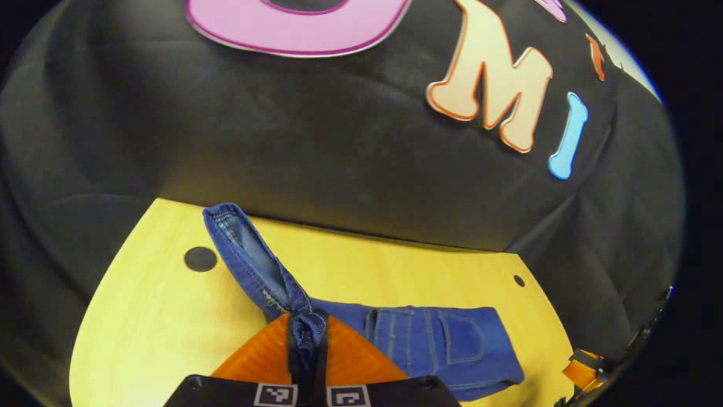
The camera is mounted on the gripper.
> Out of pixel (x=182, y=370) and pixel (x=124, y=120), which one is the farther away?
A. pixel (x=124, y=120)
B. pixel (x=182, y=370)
A.
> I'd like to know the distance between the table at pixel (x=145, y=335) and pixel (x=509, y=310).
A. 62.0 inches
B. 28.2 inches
B.
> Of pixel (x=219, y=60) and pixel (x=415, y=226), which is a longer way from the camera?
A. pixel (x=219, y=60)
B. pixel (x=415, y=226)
B.
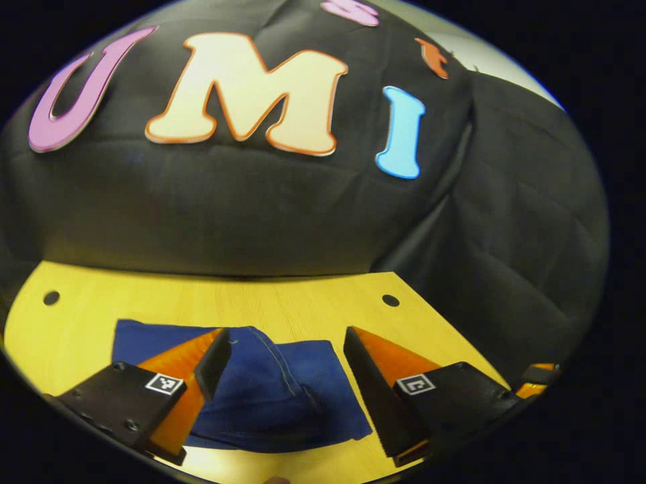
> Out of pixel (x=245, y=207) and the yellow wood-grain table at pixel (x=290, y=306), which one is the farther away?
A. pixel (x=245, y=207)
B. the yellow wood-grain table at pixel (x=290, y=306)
B.
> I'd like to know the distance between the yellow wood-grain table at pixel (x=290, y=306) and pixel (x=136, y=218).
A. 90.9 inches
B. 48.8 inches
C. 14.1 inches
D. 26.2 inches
C.
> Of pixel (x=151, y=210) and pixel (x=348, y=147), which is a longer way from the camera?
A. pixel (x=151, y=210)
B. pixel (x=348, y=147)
B.
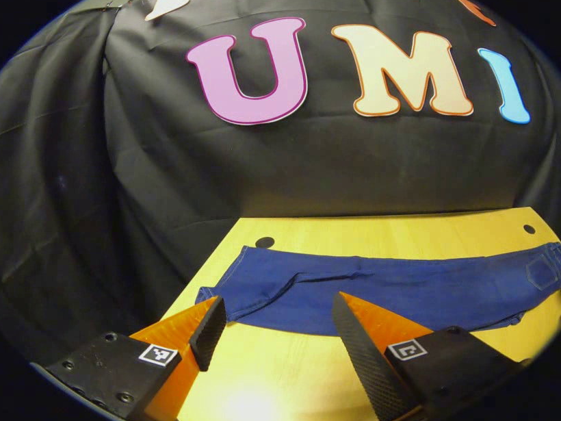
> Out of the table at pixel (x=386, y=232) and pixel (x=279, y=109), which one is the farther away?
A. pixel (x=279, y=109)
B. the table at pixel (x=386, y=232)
B.
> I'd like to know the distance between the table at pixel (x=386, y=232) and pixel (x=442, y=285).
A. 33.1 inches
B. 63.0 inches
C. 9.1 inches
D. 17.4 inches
C.
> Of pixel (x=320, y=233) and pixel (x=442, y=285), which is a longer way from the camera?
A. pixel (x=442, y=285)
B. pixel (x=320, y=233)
B.
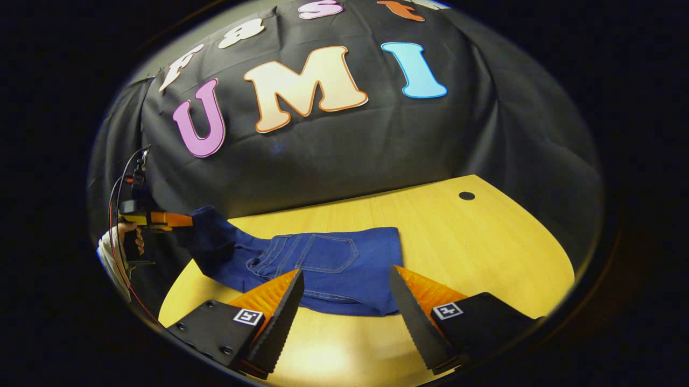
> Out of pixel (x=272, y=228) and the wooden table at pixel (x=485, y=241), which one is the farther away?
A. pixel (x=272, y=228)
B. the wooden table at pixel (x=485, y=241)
A.
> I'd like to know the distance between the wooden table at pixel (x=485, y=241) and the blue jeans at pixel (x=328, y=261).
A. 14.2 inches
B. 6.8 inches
A.
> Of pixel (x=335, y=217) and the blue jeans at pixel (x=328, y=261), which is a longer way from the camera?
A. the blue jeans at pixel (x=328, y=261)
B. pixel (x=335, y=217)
B.
